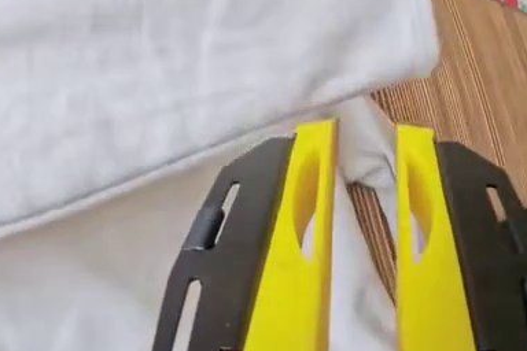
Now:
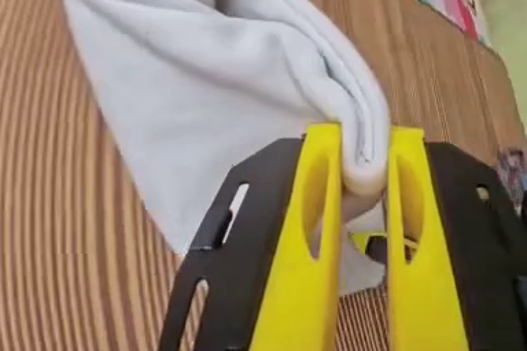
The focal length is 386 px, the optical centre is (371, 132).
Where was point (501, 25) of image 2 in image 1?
out of view
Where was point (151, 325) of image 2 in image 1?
out of view
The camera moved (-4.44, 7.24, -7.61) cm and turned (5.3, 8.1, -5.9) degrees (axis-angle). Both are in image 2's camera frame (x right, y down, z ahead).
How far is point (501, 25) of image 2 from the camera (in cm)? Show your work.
Same point in image 1: out of view, so can't triangulate
Depth by eye ≈ 196.0 cm
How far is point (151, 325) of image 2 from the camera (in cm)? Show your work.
Same point in image 1: out of view, so can't triangulate
Depth by eye ≈ 23.9 cm
